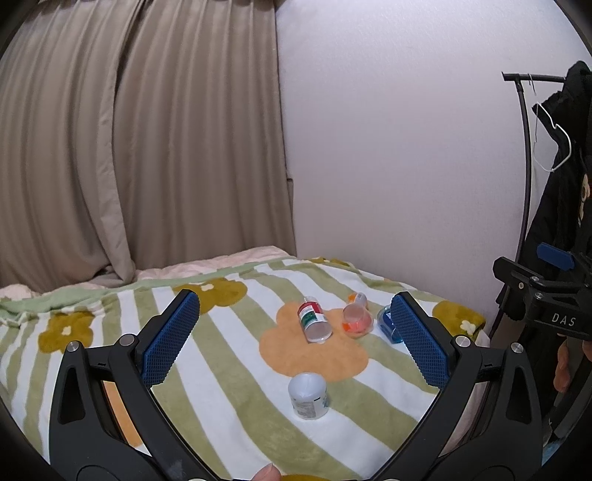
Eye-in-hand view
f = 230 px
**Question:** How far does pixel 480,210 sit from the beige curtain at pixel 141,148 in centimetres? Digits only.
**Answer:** 140.6

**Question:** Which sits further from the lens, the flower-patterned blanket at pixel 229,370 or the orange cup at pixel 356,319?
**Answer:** orange cup

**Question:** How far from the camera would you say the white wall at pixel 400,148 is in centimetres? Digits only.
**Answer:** 73.2

